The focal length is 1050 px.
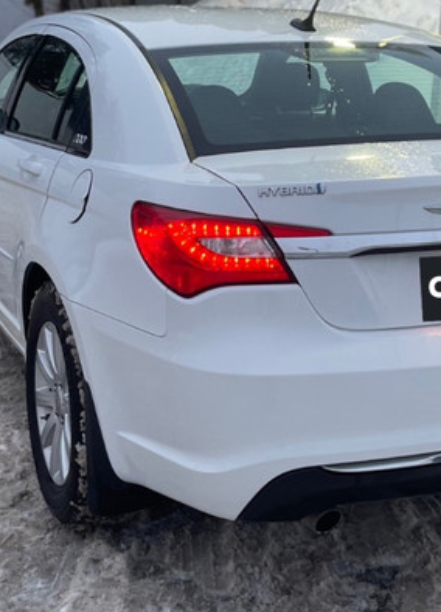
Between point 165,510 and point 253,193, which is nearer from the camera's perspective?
point 253,193

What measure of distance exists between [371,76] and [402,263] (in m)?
1.07

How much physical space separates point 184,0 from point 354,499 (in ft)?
49.6

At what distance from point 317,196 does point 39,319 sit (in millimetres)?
1235

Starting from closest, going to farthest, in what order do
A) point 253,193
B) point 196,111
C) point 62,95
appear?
point 253,193, point 196,111, point 62,95

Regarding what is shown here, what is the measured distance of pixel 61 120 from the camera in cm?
348

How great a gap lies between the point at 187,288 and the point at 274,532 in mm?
1148

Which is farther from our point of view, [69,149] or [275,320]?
[69,149]

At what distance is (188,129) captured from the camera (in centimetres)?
285

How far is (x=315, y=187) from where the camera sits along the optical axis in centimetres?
243

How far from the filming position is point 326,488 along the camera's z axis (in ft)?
8.16

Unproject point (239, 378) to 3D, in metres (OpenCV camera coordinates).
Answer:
(0.05, 0.16, 2.44)

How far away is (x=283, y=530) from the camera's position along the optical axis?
334cm

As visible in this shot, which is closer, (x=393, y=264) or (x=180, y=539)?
(x=393, y=264)

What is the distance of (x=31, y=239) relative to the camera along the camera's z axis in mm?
3354

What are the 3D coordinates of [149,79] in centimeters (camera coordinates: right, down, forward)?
(-21, -66, 305)

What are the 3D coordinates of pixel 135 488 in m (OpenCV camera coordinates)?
(-0.23, 0.49, 2.98)

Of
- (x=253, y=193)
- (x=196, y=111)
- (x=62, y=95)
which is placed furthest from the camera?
(x=62, y=95)

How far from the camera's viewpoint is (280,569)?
3131 mm

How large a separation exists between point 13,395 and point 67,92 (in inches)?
56.2

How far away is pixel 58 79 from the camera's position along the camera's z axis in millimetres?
3678

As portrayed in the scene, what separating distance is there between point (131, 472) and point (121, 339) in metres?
0.36

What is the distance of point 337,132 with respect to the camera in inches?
119
